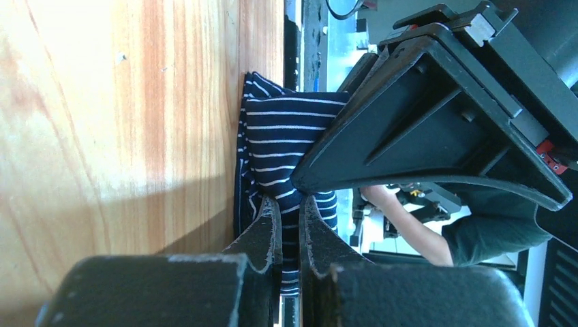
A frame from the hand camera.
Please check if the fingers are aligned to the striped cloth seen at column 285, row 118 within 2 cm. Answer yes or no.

No.

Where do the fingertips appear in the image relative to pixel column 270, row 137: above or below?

In the image, the fingertips are below pixel column 270, row 137.

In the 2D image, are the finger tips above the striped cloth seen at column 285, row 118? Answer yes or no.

No.

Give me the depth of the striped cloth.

Somewhere near 13.4 cm.

